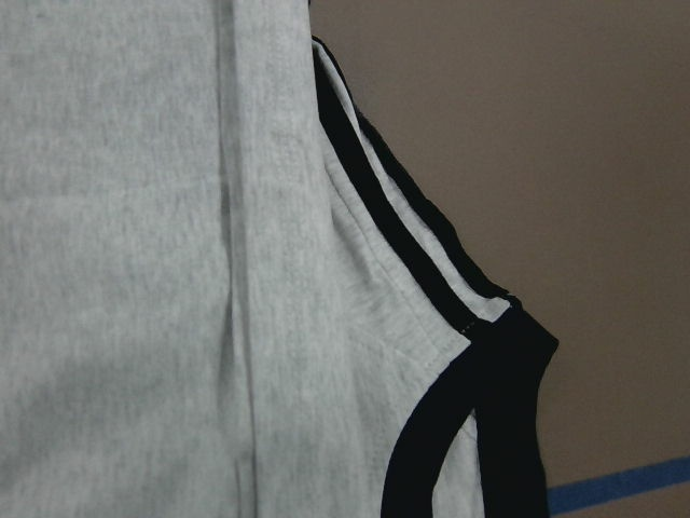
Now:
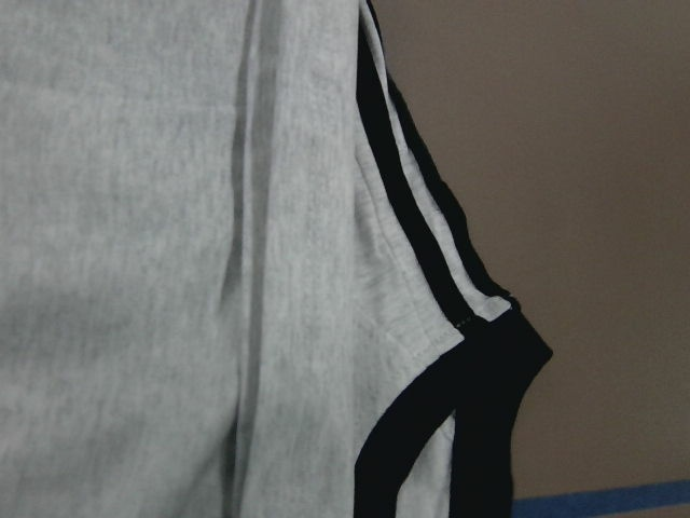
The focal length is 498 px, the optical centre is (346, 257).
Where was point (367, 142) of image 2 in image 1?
[348, 180]
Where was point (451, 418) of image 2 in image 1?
[471, 417]
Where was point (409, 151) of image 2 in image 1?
[390, 179]
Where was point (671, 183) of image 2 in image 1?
[661, 151]
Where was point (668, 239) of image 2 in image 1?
[668, 206]
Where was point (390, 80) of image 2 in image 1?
[362, 118]
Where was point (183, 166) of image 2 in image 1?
[186, 237]
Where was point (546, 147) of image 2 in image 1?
[523, 145]
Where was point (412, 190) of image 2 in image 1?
[398, 214]
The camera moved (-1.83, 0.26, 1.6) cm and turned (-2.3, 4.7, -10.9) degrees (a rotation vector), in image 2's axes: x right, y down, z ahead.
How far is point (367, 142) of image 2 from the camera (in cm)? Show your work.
In image 1: (348, 180)
Lens distortion: small
With the camera's turn undone = (348, 180) rotated by (2.3, -4.7, 10.9) degrees = (324, 157)
Parallax in x = 324 - 367 = -43 px
Pixels from centre = 324 - 346 = -22 px
Depth = (focal length × move right - pixels from centre × move ahead) / parallax = (498 × (-1.83) - (-22) × 1.6) / (-43) = (-911.34 - (-35.2)) / (-43) = -876.14 / (-43) = 20.4 cm
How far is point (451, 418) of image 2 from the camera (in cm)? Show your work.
In image 1: (471, 417)
Lens distortion: small
With the camera's turn undone = (471, 417) rotated by (2.3, -4.7, 10.9) degrees = (398, 409)
Parallax in x = 398 - 451 = -53 px
Pixels from centre = 398 - 346 = 52 px
Depth = (focal length × move right - pixels from centre × move ahead) / parallax = (498 × (-1.83) - 52 × 1.6) / (-53) = (-911.34 - 83.2) / (-53) = -994.54 / (-53) = 18.8 cm
